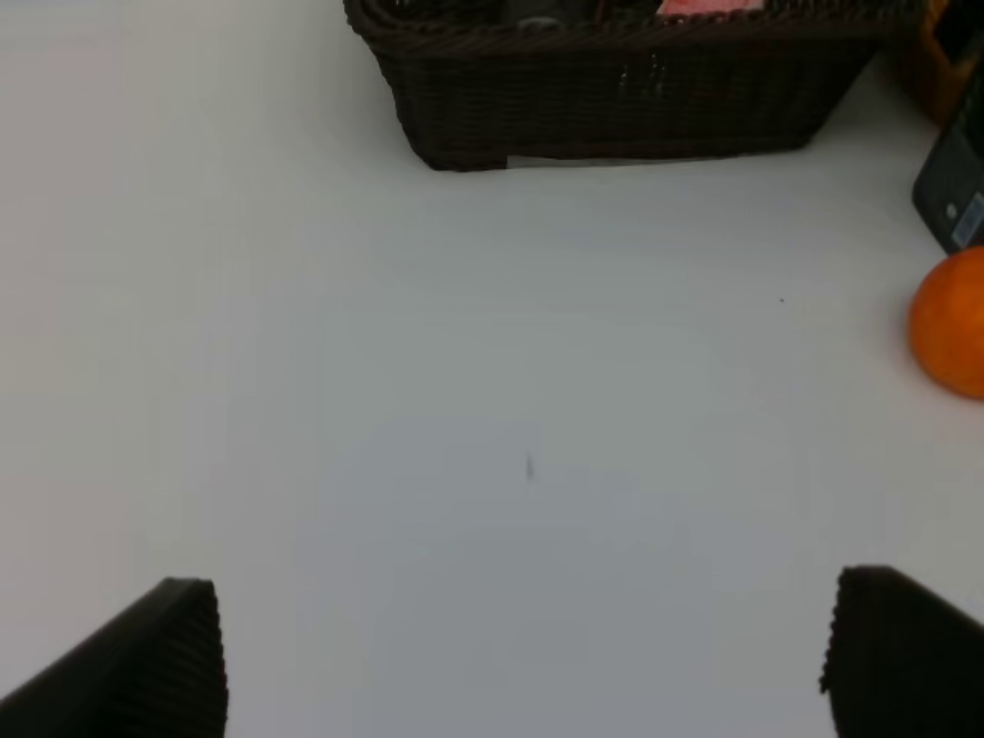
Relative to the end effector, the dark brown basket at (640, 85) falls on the right.
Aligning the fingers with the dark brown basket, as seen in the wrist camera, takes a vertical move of 2.2 cm up.
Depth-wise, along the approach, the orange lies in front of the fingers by 32.1 cm.
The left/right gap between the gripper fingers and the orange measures 21.1 cm right.
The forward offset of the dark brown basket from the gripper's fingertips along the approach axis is 41.2 cm.
